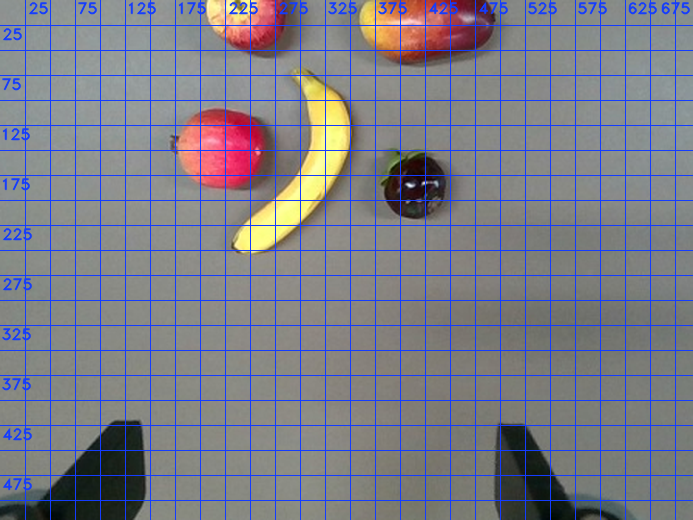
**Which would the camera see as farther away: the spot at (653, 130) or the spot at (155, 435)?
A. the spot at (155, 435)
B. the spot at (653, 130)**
A

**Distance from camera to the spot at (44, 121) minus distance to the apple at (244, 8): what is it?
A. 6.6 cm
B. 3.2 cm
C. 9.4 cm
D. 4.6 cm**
C

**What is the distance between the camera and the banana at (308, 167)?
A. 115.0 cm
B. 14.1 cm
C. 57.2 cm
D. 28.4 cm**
C

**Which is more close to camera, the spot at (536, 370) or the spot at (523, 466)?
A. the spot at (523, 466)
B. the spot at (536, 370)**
A

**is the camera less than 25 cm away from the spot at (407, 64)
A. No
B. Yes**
A

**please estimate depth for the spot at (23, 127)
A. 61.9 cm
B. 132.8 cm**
A

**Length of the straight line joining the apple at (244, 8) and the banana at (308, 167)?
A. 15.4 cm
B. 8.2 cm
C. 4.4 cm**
A

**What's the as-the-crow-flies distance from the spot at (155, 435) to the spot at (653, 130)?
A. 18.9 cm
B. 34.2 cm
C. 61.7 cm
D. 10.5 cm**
C

